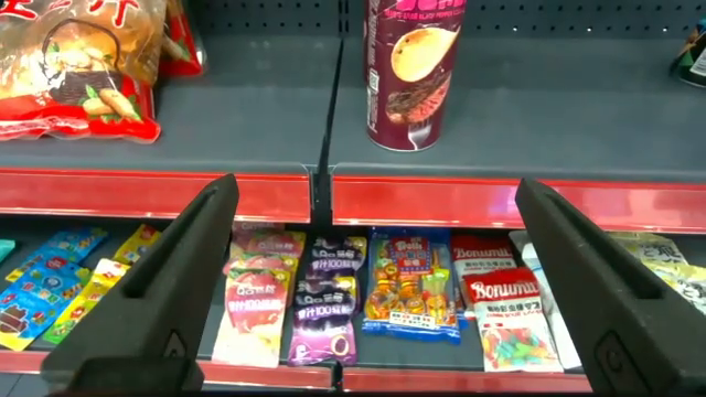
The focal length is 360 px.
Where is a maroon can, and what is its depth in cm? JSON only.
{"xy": [413, 25], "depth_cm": 23.4}
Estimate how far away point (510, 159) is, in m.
0.29
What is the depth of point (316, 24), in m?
0.48
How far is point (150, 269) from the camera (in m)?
0.09
